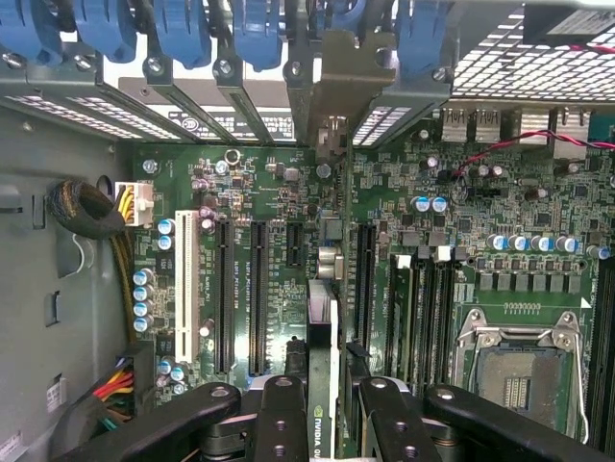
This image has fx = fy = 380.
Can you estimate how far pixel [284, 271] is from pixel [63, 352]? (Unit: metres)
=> about 0.116 m
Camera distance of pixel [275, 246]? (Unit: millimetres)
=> about 221 mm
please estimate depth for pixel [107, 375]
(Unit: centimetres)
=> about 19.4 cm
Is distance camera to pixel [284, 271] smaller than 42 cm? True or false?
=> true
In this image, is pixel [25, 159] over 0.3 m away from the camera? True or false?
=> false
